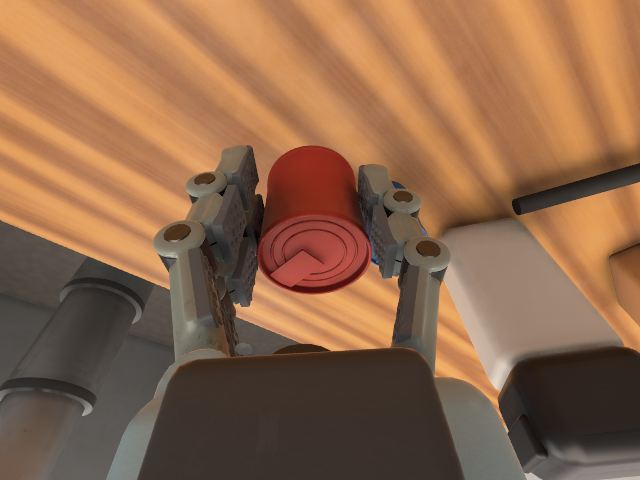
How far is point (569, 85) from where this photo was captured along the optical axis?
22.6 centimetres

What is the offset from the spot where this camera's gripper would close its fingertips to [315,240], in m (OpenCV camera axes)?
(0.003, 0.022, -0.011)

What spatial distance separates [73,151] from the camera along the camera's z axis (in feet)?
0.792

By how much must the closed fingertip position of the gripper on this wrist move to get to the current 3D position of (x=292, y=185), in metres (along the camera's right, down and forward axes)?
(-0.007, -0.002, -0.007)

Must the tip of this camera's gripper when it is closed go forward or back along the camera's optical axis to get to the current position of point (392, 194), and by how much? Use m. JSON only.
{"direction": "back", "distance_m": 0.021}

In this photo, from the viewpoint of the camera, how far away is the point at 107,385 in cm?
155.3

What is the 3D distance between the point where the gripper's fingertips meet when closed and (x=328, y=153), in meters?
0.030

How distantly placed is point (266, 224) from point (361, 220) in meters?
0.042

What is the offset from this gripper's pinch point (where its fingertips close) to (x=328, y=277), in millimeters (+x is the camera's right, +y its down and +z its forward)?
(9, 41, 6)

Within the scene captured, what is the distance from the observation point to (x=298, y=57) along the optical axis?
205mm

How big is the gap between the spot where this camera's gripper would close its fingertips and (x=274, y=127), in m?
0.117

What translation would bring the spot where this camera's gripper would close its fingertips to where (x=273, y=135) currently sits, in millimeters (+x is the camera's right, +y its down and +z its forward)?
(-32, -61, 96)

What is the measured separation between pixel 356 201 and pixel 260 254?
0.168 feet

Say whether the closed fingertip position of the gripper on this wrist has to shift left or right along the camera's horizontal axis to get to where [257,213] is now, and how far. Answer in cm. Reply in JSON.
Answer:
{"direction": "left", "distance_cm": 2.4}

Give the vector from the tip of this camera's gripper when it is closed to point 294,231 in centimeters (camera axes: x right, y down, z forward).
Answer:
(-0.6, 1.9, -1.6)

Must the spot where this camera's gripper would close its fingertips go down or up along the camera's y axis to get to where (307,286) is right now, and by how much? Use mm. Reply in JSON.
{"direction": "down", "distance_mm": 46}

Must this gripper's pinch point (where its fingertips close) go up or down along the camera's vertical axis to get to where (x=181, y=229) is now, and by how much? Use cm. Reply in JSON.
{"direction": "down", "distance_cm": 1.9}

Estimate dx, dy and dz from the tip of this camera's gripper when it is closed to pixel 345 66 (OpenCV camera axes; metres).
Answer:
(0.023, -0.098, 0.066)

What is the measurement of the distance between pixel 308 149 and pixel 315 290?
0.241 ft

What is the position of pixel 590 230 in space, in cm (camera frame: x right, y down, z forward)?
(29.3, -1.0, 32.8)
